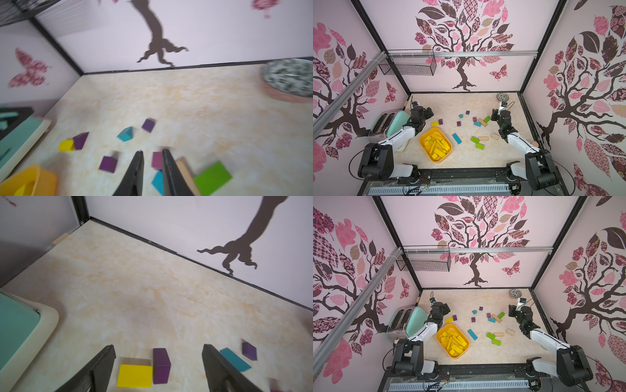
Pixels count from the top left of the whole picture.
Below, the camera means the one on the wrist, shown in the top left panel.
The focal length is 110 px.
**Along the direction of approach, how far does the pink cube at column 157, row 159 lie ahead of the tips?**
About 10 cm.

